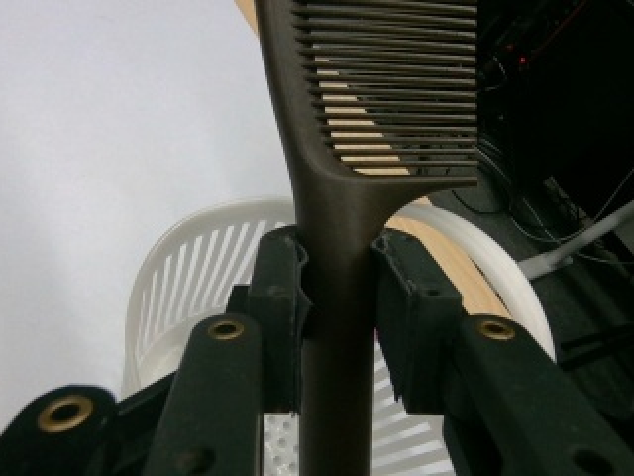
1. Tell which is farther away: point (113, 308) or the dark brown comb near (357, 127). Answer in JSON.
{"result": "point (113, 308)"}
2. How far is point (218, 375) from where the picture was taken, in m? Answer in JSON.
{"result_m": 0.056}
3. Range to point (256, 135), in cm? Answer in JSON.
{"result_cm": 32.6}
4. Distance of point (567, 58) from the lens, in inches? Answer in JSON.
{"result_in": 52.6}
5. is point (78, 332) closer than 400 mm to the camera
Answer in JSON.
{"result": true}
